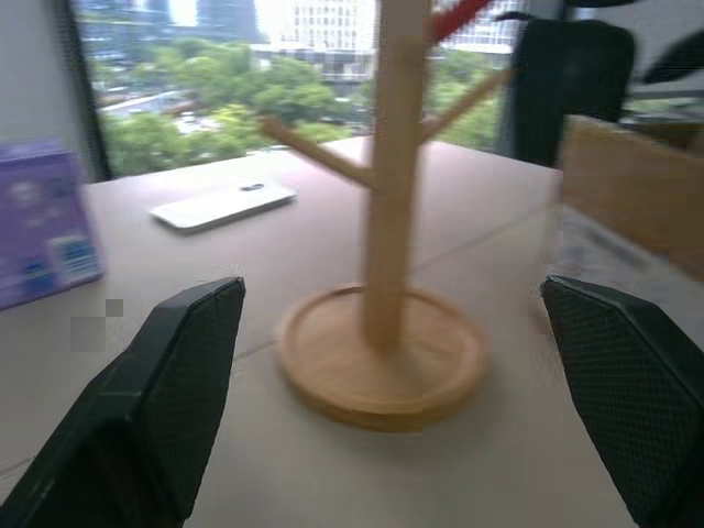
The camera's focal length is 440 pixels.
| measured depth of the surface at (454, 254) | 15.2 in |
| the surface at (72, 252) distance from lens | 11.9 in |
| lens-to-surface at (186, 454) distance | 2.7 in |
